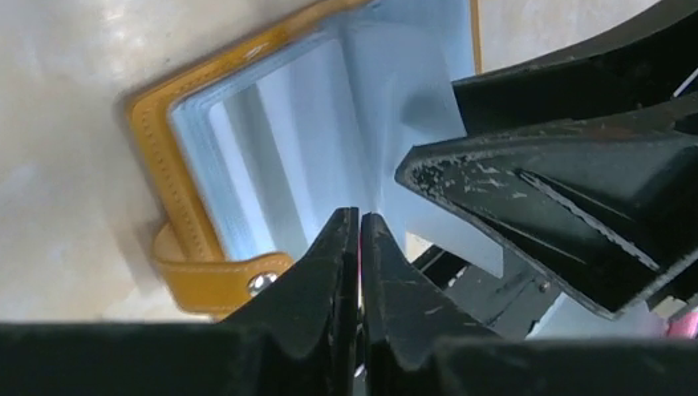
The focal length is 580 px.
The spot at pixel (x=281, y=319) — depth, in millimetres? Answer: The depth is 81 millimetres.
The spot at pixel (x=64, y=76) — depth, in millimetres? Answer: The depth is 143 millimetres.
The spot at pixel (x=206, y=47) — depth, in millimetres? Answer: The depth is 169 millimetres.
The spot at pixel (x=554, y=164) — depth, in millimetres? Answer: The depth is 161 millimetres.
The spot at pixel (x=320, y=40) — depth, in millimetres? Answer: The depth is 192 millimetres.
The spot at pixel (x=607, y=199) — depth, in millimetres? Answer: The depth is 167 millimetres.
